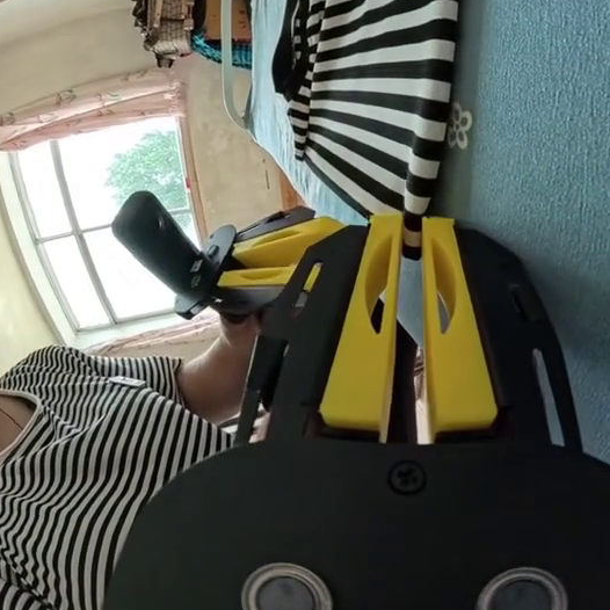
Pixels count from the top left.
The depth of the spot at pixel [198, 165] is three hundred fifty-two centimetres.
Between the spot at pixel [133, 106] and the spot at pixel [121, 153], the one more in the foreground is the spot at pixel [133, 106].
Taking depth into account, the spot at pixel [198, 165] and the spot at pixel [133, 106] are one hundred centimetres apart.
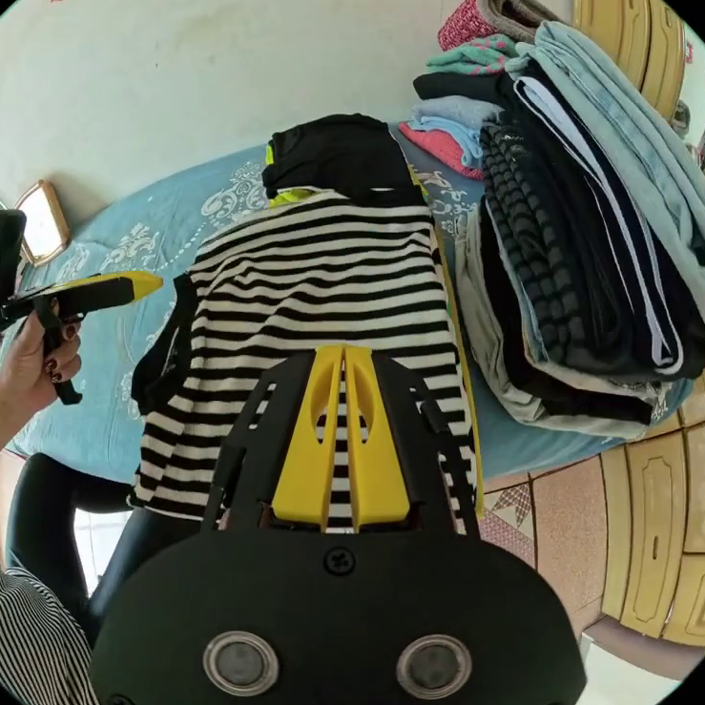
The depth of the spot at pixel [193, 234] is seventy-six centimetres.
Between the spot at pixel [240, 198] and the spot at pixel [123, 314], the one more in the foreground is the spot at pixel [123, 314].
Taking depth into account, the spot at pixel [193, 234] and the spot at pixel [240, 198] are twenty-one centimetres apart.
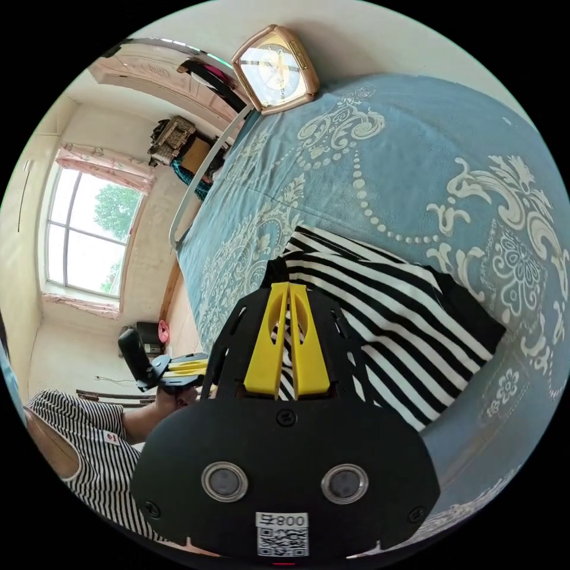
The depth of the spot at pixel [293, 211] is thirty-six centimetres.
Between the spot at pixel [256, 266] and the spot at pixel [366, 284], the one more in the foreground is the spot at pixel [366, 284].
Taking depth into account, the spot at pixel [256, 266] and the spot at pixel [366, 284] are twenty-eight centimetres apart.
